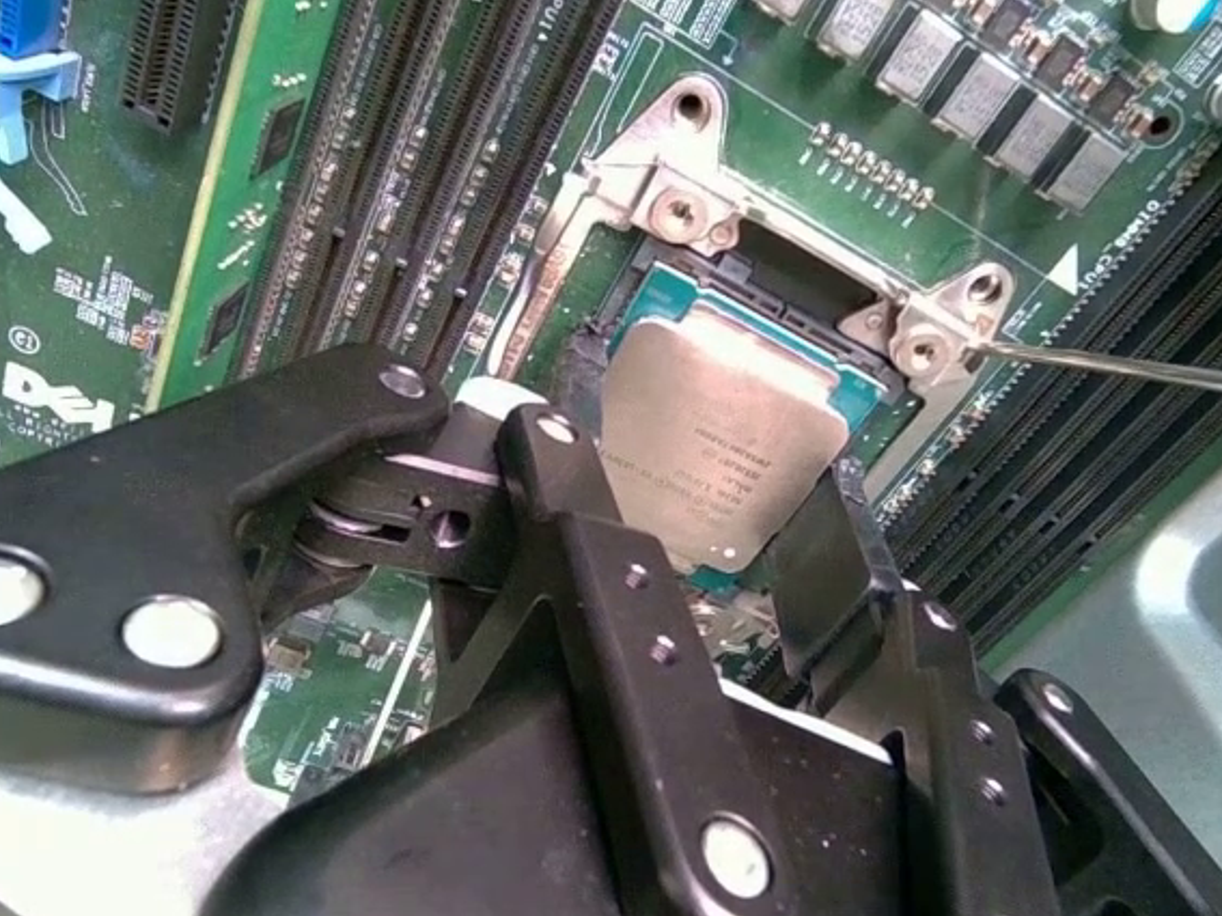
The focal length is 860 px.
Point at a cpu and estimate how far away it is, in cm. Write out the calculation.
Position in the image: (710, 429)
Edge pixels: (604, 373), (811, 488)
Size in pixels = sqrt((811 - 604)**2 + (488 - 373)**2) = 237 px
Physical size ~ 4.2 cm
Depth = focal length * physical size / size in pixels = 860 * 4.2 / 237 = 15.2 cm
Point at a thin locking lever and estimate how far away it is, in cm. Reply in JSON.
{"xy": [1158, 373], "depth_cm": 10.7}
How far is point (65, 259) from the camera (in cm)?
13.7
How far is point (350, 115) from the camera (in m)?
0.12
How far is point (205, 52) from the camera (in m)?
0.12
